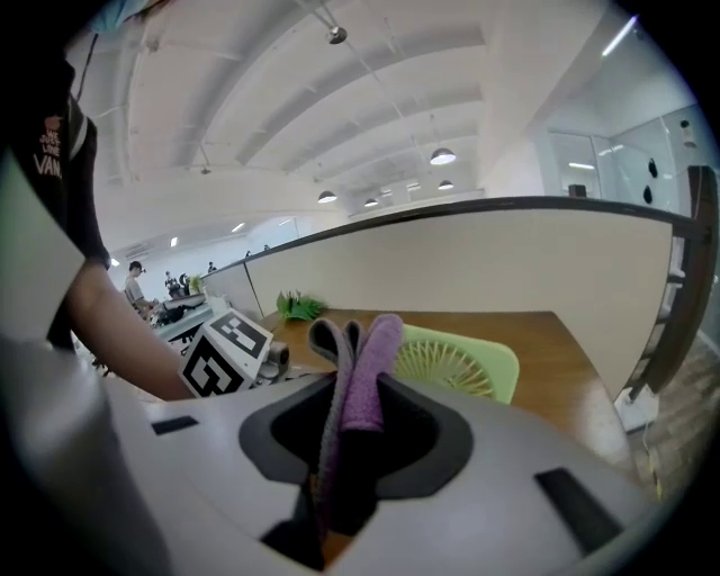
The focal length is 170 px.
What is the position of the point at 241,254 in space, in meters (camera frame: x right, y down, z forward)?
(-4.740, -1.326, 5.728)

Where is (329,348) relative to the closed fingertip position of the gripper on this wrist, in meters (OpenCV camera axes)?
(-0.017, -0.011, 0.007)

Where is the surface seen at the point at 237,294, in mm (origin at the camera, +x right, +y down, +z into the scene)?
(-867, 38, 1023)

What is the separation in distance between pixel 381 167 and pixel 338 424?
6.002m

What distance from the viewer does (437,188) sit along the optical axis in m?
4.842

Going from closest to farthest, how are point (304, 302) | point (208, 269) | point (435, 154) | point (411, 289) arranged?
point (411, 289)
point (304, 302)
point (435, 154)
point (208, 269)

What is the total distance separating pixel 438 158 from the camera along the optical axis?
9.098 feet

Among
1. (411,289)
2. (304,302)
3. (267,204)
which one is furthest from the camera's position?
(267,204)

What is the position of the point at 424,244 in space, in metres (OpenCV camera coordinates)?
(0.156, -0.111, 0.407)

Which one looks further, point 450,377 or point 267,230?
point 267,230

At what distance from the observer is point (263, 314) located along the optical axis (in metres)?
0.916

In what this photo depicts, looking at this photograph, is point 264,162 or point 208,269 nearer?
point 264,162

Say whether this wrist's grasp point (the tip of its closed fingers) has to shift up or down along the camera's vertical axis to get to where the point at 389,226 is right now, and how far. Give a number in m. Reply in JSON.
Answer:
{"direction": "up", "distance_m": 0.218}

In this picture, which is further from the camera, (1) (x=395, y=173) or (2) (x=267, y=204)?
(1) (x=395, y=173)

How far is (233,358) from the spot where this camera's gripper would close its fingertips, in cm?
9.5

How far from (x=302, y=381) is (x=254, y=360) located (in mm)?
71

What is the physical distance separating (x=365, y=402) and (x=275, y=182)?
5.911 metres

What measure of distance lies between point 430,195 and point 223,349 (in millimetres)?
6313

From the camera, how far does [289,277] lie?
2.249 feet

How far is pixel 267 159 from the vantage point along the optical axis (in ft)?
11.380

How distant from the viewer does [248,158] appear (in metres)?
3.209

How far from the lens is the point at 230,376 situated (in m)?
0.105

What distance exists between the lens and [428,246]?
0.405m

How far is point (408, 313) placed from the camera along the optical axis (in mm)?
481

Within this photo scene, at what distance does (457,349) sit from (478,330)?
28.0cm

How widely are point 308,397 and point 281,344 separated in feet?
0.421

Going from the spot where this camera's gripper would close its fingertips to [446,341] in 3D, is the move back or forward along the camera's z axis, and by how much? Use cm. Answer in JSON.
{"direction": "forward", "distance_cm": 2.8}
